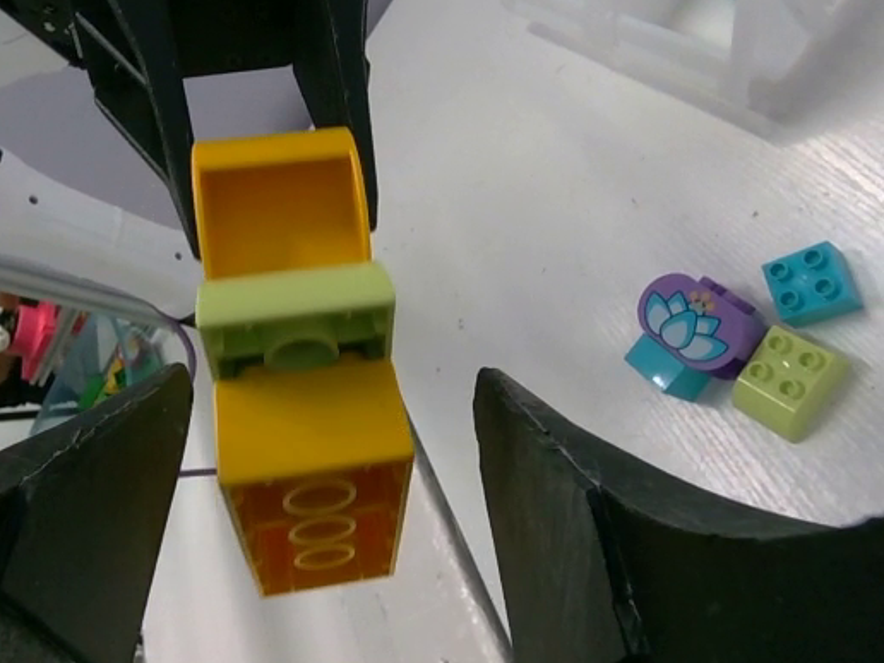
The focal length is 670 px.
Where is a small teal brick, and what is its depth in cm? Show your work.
Pixel: (811, 281)
Opposite edges: (799, 250), (824, 320)
Apparent span = sqrt((824 - 799)**2 + (320 - 250)**2) = 74 px
True span ~ 3.5 cm
Distance from the camera = focal length * true span / apparent span = 670 * 3.5 / 74 = 31.7 cm
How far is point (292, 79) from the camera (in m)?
0.82
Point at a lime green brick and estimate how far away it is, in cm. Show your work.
Pixel: (792, 376)
Opposite edges: (762, 422), (812, 344)
Apparent span = sqrt((812 - 762)**2 + (422 - 344)**2) = 93 px
True span ~ 4.5 cm
Distance from the camera = focal length * true span / apparent span = 670 * 4.5 / 93 = 32.4 cm
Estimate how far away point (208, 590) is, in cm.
74.3
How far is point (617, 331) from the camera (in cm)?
42.1
